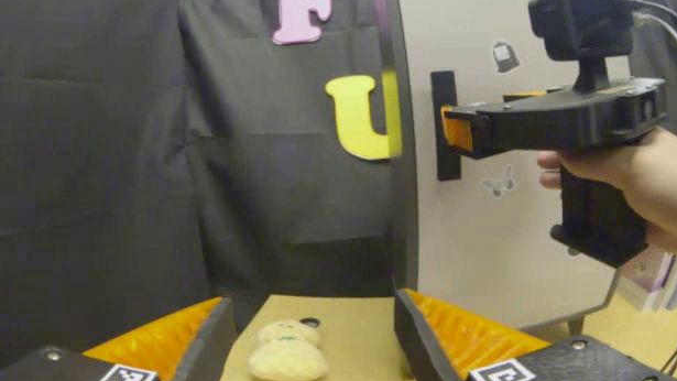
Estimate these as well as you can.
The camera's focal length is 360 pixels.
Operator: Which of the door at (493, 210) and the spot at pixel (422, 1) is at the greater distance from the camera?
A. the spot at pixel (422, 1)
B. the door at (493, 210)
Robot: B
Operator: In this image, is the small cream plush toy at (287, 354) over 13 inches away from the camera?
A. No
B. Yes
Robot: B
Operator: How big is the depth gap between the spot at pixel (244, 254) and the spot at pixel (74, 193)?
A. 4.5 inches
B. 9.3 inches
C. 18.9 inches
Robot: C
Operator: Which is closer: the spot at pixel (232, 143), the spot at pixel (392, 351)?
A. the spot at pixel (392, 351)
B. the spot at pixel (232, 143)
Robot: A
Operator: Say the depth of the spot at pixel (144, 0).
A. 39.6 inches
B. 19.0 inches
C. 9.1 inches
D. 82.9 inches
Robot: A
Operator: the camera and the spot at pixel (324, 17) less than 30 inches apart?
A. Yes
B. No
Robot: B
